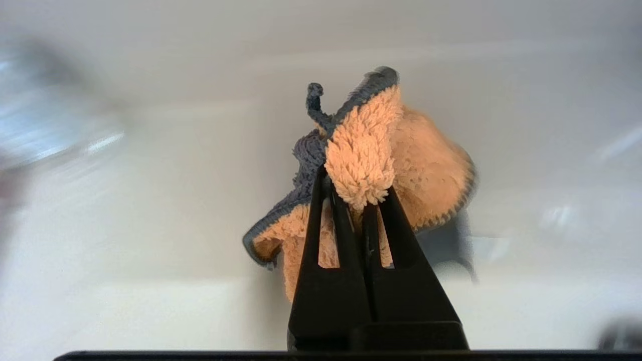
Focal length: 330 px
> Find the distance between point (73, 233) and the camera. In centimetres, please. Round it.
Roughly 32cm.
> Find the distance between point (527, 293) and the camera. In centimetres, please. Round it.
Roughly 29cm.
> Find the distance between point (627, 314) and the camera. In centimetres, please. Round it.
Roughly 27cm.
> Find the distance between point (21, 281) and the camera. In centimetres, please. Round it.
Roughly 30cm.
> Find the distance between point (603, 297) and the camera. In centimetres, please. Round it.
Roughly 28cm.
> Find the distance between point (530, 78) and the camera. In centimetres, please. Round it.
Roughly 26cm.
